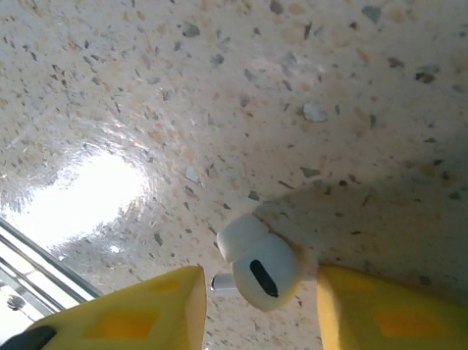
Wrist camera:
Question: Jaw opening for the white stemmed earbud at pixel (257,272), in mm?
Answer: roughly 15 mm

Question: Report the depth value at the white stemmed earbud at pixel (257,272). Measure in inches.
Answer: Approximately 3.4 in.

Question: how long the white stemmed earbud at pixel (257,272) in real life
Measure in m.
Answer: Looks like 0.023 m.

